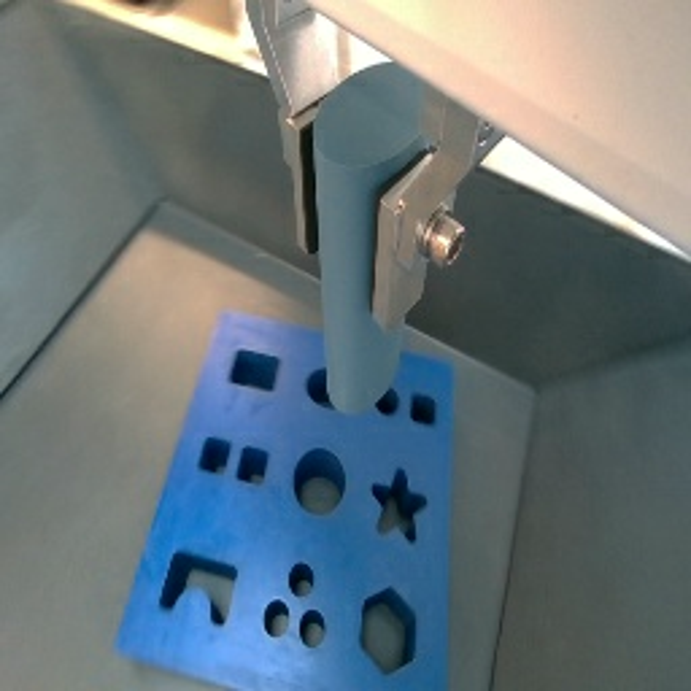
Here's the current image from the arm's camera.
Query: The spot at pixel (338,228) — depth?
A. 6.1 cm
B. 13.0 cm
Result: B
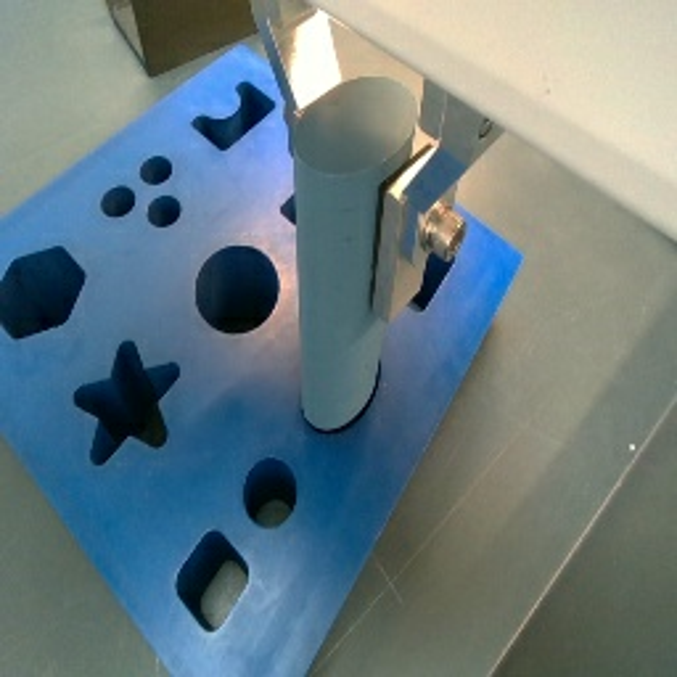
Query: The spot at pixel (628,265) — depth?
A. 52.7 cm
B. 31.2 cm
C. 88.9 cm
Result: B
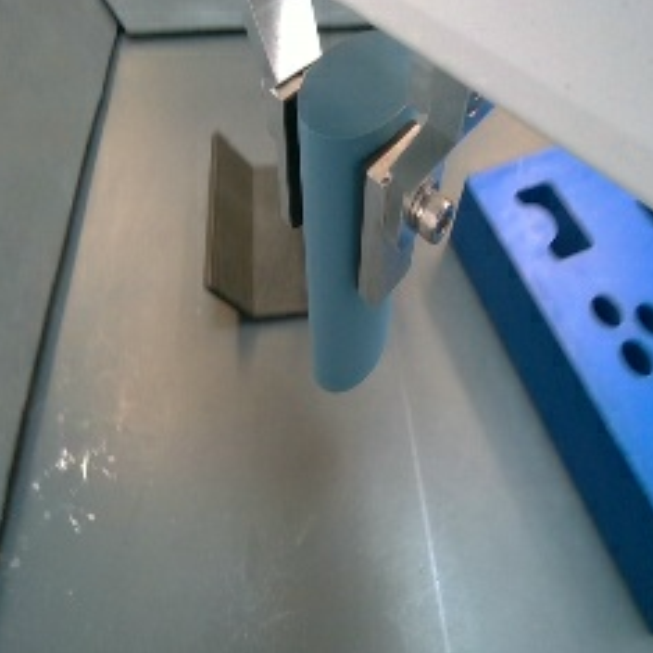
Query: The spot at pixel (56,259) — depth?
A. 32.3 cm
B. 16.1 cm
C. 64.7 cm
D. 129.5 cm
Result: A
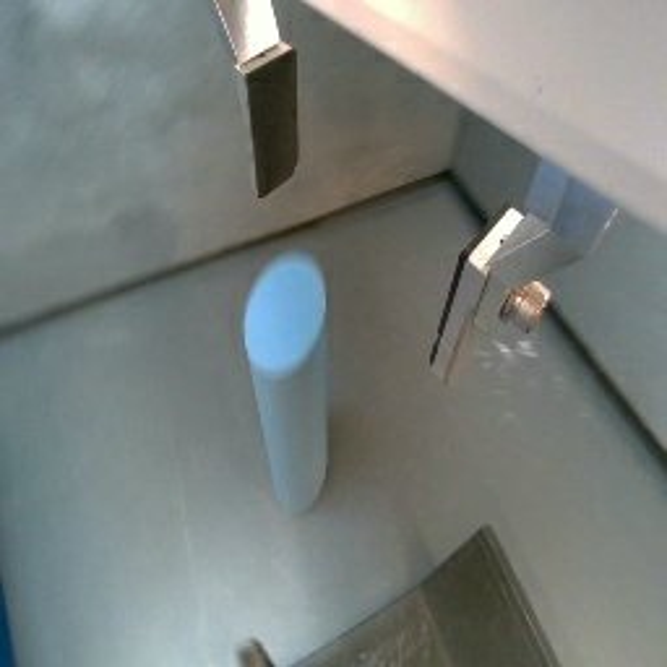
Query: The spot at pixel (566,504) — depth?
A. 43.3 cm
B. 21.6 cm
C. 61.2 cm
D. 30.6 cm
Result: B
